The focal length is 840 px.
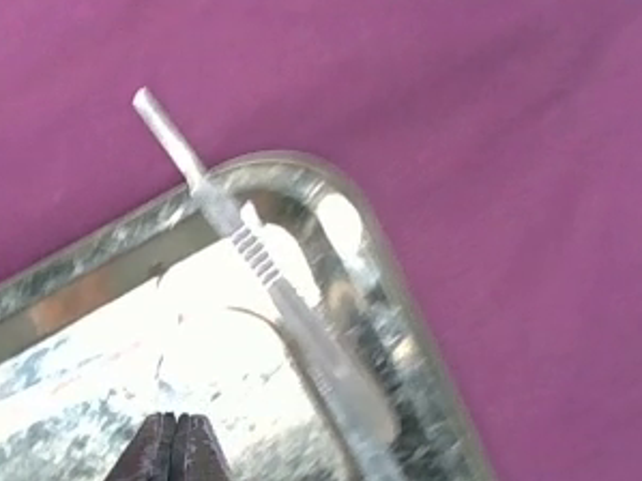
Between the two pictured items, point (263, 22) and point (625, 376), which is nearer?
point (263, 22)

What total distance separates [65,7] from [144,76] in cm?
2.7

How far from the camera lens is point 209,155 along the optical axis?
23.8 cm

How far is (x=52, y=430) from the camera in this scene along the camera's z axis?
241 mm

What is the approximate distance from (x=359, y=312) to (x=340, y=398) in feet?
0.09

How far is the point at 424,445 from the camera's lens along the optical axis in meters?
0.27

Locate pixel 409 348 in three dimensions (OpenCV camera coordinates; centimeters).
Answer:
(2.7, 3.4, 26.5)

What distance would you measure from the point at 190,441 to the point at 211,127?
5.12 inches

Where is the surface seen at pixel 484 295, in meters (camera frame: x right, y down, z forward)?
(0.051, 0.018, 0.272)

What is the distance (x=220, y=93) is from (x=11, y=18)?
5.9 cm

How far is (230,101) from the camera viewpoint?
237mm

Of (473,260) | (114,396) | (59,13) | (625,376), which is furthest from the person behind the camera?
(625,376)

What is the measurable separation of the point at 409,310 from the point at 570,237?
5.8 centimetres

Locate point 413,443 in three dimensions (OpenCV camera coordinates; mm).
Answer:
(29, 66, 273)

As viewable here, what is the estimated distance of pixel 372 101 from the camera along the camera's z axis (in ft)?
0.82

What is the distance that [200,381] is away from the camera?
250 mm

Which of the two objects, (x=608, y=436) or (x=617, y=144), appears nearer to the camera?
(x=617, y=144)

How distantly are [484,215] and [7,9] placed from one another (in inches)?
5.98

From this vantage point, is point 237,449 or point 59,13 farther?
point 237,449

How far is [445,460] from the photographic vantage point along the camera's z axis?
0.28 metres

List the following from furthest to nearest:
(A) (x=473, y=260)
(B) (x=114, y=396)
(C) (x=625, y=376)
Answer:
(C) (x=625, y=376) > (A) (x=473, y=260) > (B) (x=114, y=396)

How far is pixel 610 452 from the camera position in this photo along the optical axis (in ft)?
0.98

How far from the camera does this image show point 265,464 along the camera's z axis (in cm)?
26.1
